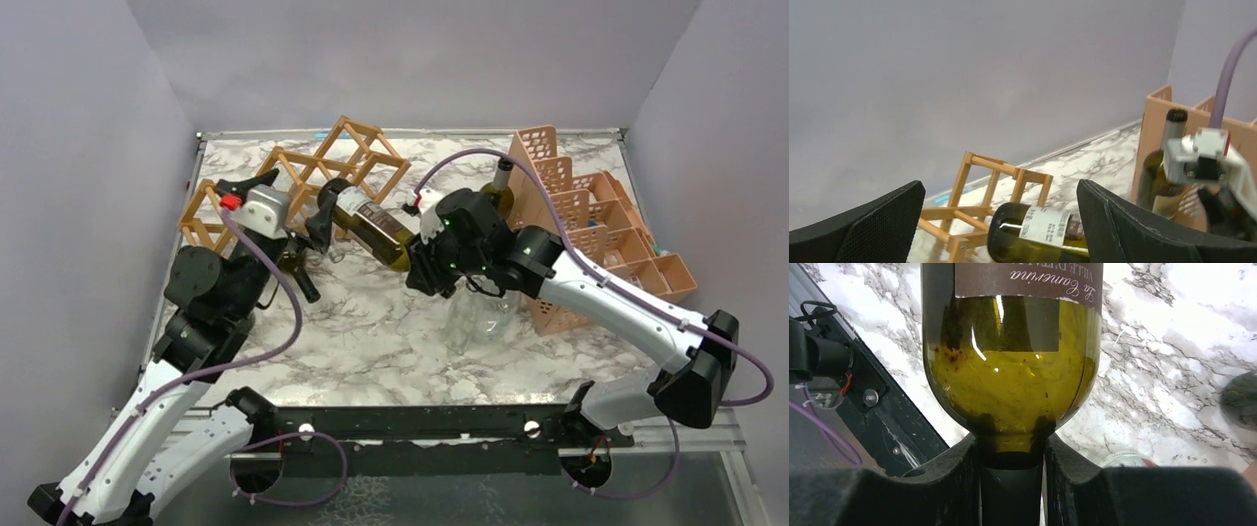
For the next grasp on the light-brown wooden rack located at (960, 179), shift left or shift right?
Left, no doubt.

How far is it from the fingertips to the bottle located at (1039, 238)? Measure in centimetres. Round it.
Distance is 15 cm.

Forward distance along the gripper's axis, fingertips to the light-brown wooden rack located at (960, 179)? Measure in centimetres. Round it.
Looks like 19 cm.

